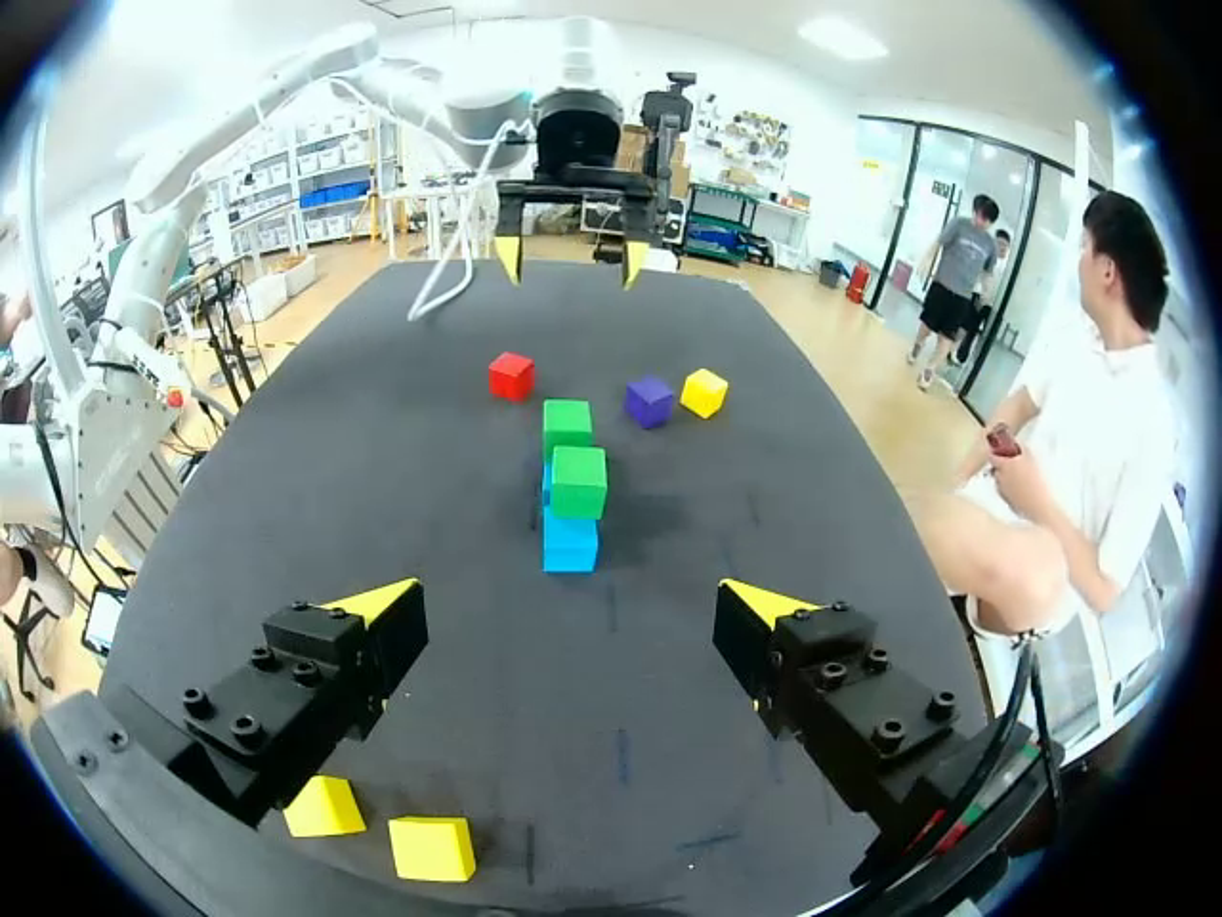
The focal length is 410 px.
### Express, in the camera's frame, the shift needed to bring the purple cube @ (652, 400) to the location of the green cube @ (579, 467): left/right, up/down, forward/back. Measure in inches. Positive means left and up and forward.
[2.3, -1.9, -4.2]

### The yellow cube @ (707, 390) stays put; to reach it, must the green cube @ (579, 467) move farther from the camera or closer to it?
farther

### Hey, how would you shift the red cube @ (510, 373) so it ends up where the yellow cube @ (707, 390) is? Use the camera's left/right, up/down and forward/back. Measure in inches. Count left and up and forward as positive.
[-6.9, -0.5, 0.4]

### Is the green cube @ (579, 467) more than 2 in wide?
No.

